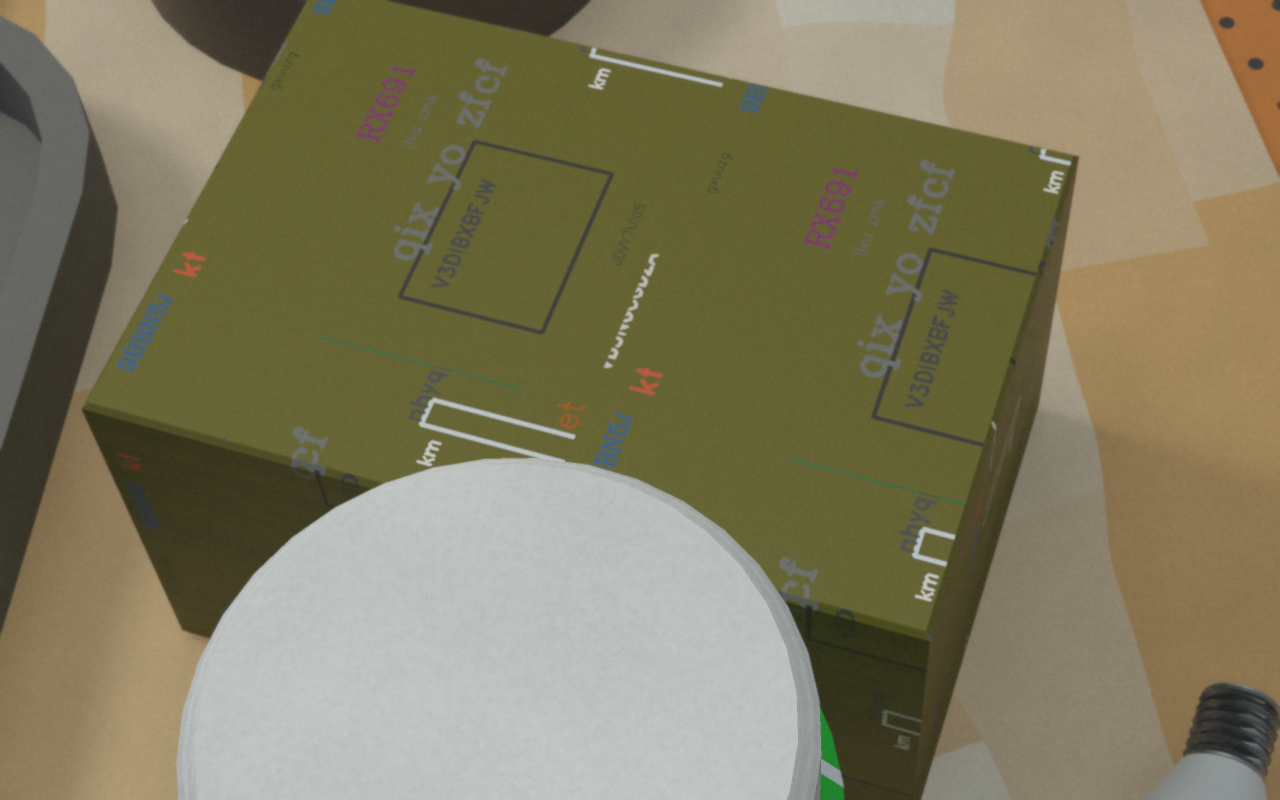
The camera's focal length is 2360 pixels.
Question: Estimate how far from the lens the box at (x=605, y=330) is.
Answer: About 0.313 m.

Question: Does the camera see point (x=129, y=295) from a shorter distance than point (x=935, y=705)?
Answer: No.

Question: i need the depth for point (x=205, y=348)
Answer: About 0.315 m.

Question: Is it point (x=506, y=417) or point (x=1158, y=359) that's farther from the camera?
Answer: Point (x=1158, y=359).

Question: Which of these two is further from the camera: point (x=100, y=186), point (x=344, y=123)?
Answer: Point (x=100, y=186).

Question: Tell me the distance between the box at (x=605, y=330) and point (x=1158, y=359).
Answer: About 0.113 m.

